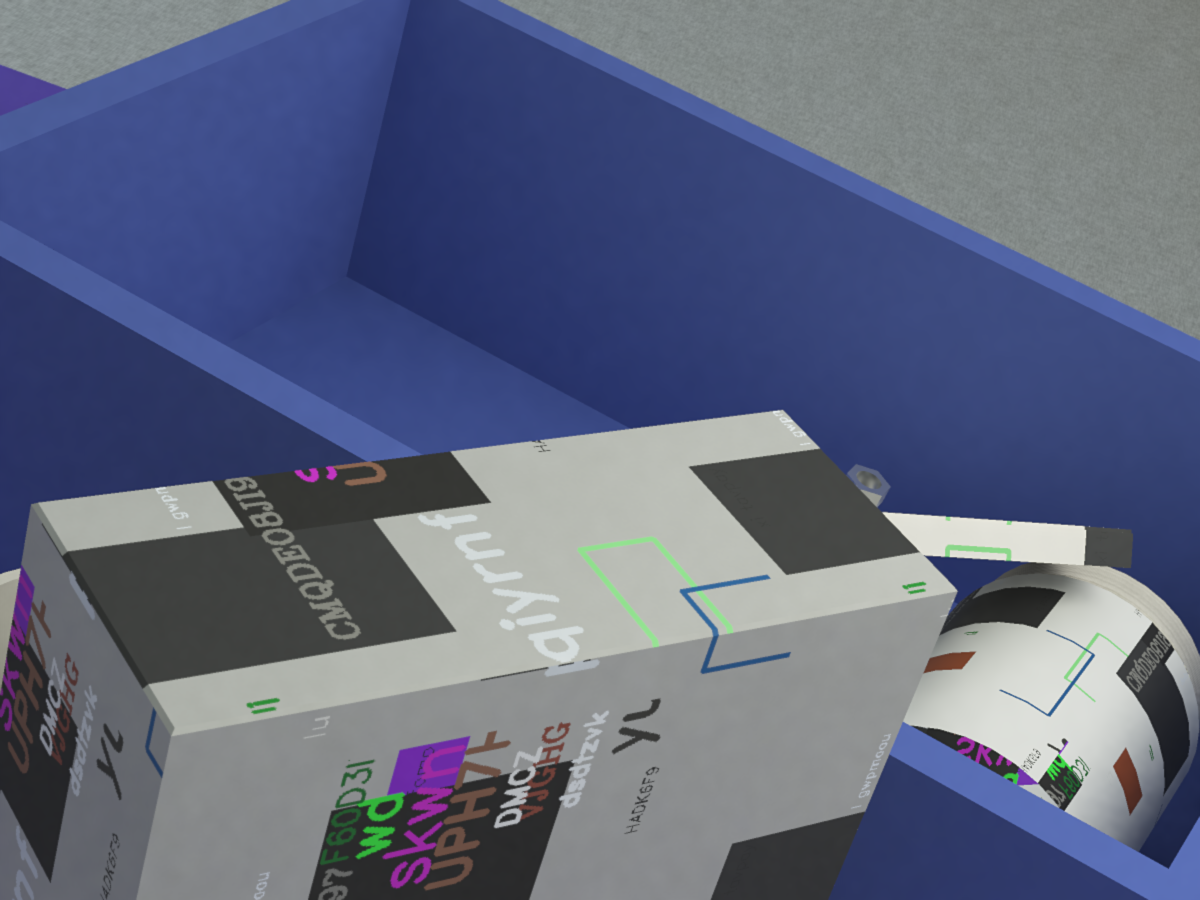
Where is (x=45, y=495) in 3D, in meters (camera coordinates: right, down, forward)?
(-0.144, 0.012, 0.652)

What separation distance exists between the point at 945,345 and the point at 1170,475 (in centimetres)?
8.0

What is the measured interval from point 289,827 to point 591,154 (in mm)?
455

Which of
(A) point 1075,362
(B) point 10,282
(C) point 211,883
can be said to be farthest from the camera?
(A) point 1075,362

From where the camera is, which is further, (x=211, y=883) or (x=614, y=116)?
(x=614, y=116)

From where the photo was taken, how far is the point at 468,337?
2.883 feet

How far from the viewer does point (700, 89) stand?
11.334 feet

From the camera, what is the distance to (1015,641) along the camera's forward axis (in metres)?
0.670

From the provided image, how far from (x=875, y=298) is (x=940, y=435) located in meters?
0.049

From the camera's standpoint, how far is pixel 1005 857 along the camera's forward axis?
547 mm

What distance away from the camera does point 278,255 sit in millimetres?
841

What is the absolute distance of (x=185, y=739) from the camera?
37.6 cm

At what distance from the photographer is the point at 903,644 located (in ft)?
1.516

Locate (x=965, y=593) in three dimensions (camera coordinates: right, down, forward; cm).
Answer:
(12.0, 4.7, 81.9)

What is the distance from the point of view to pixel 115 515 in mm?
414

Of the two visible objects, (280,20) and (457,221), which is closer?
(280,20)

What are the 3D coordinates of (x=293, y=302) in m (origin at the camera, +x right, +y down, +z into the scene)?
(-0.106, -0.051, 0.868)

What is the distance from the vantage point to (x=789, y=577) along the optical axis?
1.474ft

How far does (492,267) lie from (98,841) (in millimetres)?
478

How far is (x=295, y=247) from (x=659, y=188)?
128 mm

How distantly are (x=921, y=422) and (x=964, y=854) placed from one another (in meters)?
0.270

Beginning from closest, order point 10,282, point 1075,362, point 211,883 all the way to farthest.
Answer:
point 211,883, point 10,282, point 1075,362

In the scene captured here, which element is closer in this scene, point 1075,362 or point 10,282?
point 10,282
